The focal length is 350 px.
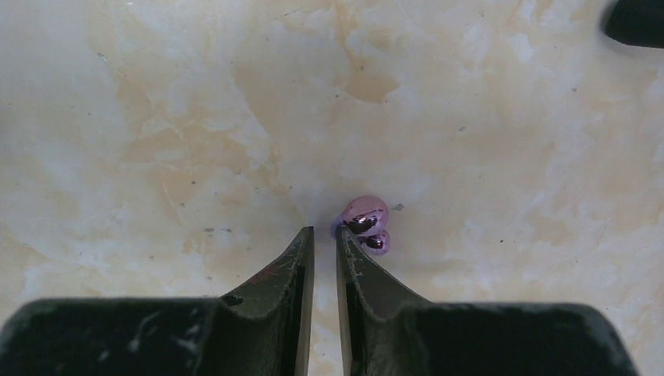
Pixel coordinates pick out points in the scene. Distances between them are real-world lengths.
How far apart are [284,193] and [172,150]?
0.046m

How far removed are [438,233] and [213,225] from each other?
105mm

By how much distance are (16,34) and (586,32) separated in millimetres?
207

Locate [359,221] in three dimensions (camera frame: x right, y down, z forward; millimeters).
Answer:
(12, 15, 151)

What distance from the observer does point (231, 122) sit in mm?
129

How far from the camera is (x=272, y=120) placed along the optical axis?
0.132 metres

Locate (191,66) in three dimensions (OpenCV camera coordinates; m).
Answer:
(-0.049, -0.042, 0.119)

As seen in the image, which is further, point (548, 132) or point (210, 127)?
point (548, 132)

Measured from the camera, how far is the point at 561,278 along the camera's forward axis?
201 mm

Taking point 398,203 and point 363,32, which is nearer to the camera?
point 363,32

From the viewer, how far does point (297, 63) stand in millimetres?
125

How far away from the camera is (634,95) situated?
159 mm

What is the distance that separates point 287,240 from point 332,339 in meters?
0.069

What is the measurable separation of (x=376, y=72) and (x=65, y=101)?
0.109 metres

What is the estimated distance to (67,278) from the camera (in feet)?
0.462

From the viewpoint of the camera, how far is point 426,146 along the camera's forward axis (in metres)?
0.149

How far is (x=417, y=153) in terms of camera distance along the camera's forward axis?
14.9 centimetres

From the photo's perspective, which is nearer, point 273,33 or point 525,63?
point 273,33

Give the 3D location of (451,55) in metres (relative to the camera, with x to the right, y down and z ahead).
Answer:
(0.047, -0.052, 0.135)

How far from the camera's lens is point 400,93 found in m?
0.137

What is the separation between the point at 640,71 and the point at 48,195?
253 mm
